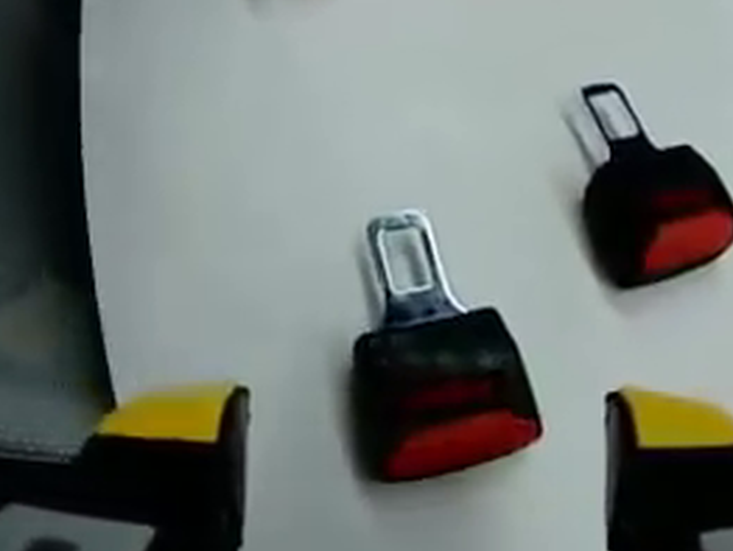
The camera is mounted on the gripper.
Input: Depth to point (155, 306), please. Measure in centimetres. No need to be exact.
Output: Point (155, 306) sits about 20 cm away.
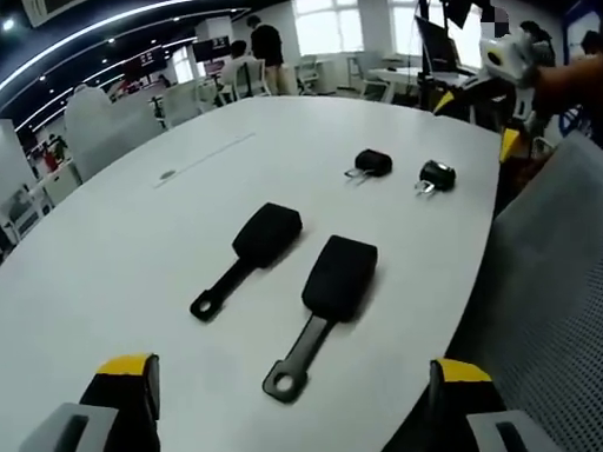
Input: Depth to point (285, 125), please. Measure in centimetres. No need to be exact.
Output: Point (285, 125) sits about 64 cm away.
